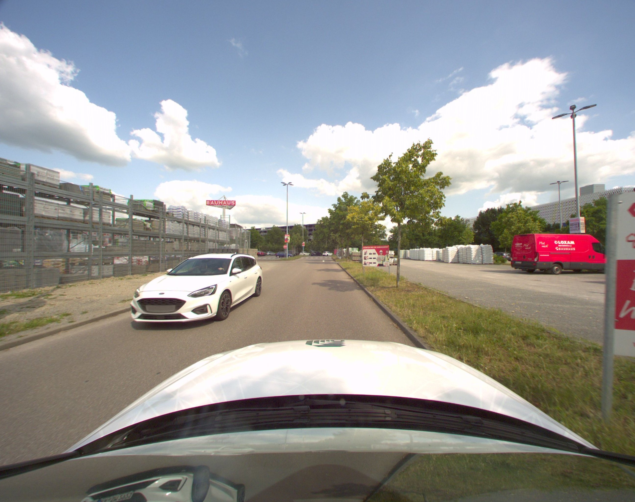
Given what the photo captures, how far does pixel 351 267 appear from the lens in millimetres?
18598

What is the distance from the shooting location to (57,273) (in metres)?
9.45

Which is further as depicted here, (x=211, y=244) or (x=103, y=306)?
(x=211, y=244)

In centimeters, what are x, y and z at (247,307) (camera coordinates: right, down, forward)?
(-200, 156, 642)

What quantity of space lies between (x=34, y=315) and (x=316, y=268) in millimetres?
16885

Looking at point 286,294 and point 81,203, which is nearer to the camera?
point 286,294

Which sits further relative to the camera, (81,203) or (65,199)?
(81,203)

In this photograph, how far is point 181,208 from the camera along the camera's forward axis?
18.2 metres

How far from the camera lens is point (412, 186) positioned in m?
8.19

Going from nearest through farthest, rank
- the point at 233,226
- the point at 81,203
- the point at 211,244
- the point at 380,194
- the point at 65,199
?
the point at 380,194, the point at 65,199, the point at 81,203, the point at 211,244, the point at 233,226

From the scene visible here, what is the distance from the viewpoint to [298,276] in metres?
14.6

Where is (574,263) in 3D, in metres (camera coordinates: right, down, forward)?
(16.07, 0.87, 15.12)

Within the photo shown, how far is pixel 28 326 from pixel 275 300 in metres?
5.03

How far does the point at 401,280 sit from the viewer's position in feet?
33.3

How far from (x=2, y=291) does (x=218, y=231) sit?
15480 mm

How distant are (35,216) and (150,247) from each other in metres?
5.92

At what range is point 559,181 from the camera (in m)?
37.4

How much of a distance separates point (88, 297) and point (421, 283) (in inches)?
446

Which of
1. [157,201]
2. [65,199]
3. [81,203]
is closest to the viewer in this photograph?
[65,199]

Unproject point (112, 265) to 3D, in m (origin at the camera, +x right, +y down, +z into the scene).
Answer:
(-10.39, 0.79, 11.77)

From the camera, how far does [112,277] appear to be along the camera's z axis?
39.4ft

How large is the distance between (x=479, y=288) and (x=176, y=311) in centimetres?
980

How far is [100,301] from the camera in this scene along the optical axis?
22.5ft
